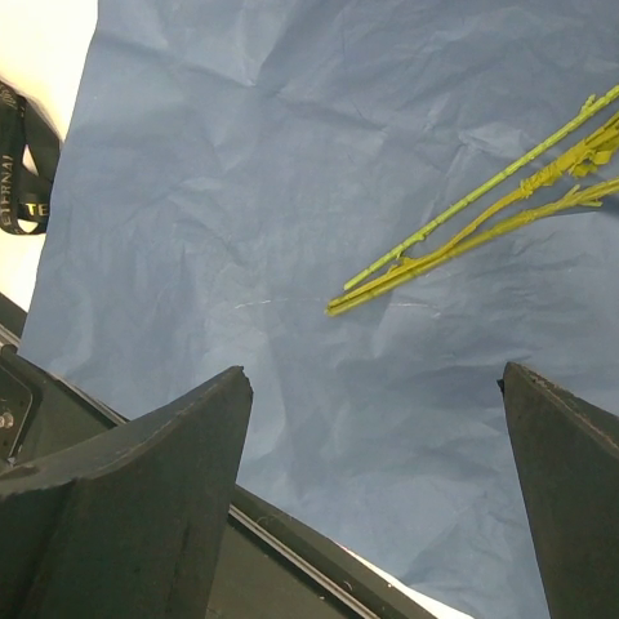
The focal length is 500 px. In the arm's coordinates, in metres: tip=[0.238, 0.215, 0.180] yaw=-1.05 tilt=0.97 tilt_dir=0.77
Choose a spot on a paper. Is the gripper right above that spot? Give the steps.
Paper: pixel (257, 147)
Spot straight below the gripper: (469, 356)
Offset right in the picture ≈ -0.148 m
Offset up in the picture ≈ 0.147 m
Picture right, in the arm's axes = (cos(yaw), sin(yaw)) = (cos(-1.05), sin(-1.05)) = (0.498, -0.867)
Picture up, in the arm's axes = (-sin(yaw), cos(yaw)) = (0.867, 0.498)
Move = offset right * picture right + offset up * picture up = -0.148 * (0.498, -0.867) + 0.147 * (0.867, 0.498) = (0.054, 0.202) m
New position = tip + move = (0.238, 0.215) + (0.054, 0.202) = (0.292, 0.417) m
Distance to move = sqrt(0.054^2 + 0.202^2) = 0.209 m
Lined up (within 0.02 m)? 0.209 >= 0.02, so no
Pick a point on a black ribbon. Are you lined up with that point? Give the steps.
Black ribbon: pixel (16, 192)
Spot straight below the gripper: (469, 356)
Offset right in the picture ≈ -0.356 m
Offset up in the picture ≈ 0.128 m
Picture right, in the arm's axes = (cos(yaw), sin(yaw)) = (cos(-1.05), sin(-1.05)) = (0.498, -0.867)
Picture up, in the arm's axes = (-sin(yaw), cos(yaw)) = (0.867, 0.498)
Move = offset right * picture right + offset up * picture up = -0.356 * (0.498, -0.867) + 0.128 * (0.867, 0.498) = (-0.066, 0.372) m
New position = tip + move = (0.238, 0.215) + (-0.066, 0.372) = (0.172, 0.587) m
Distance to move = sqrt((-0.066)^2 + 0.372^2) = 0.378 m
Lined up (within 0.02 m)? 0.378 >= 0.02, so no
